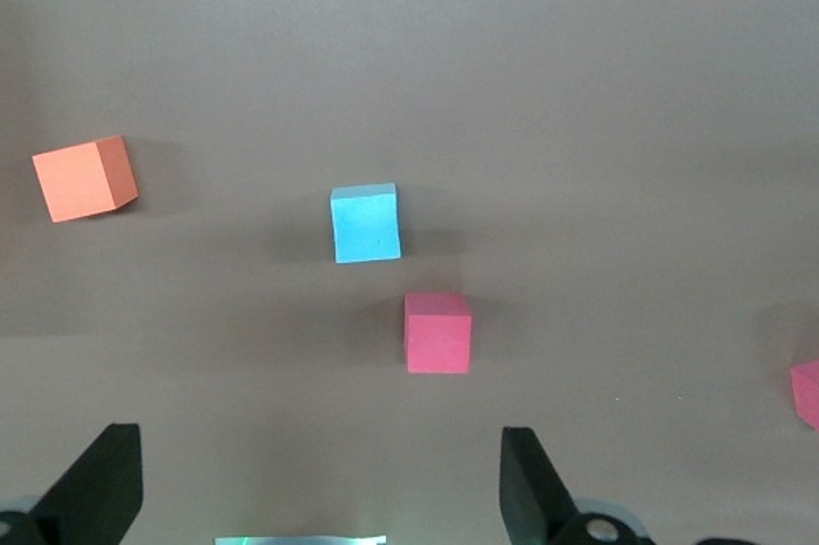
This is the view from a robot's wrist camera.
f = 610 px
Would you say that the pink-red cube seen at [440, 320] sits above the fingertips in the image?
Yes.

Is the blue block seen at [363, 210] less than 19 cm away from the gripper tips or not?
No.

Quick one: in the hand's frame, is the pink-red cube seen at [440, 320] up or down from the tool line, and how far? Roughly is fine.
3 in down.

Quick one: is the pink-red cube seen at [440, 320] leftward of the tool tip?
No.

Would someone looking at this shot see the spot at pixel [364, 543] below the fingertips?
Yes.

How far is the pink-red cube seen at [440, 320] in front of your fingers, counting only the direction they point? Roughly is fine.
Roughly 16 in.

